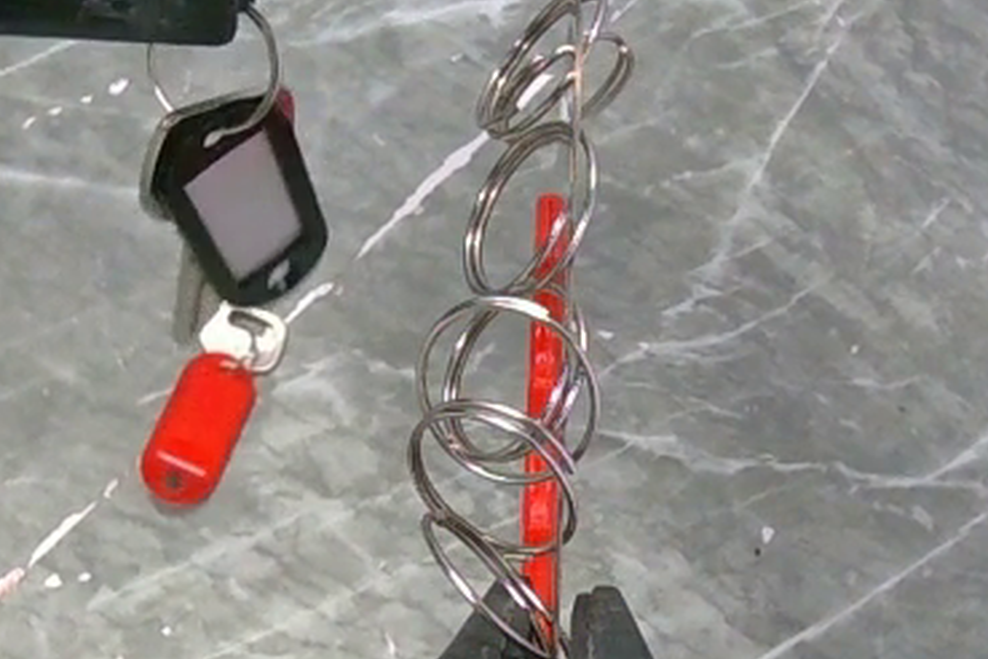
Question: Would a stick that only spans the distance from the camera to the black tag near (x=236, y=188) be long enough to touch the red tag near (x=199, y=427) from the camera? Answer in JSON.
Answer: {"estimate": "no"}

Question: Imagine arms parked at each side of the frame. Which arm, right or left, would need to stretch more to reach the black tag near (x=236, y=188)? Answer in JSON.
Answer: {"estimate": "right"}

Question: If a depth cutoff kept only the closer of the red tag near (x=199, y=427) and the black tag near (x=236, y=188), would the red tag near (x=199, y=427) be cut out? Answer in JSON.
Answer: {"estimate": "yes"}

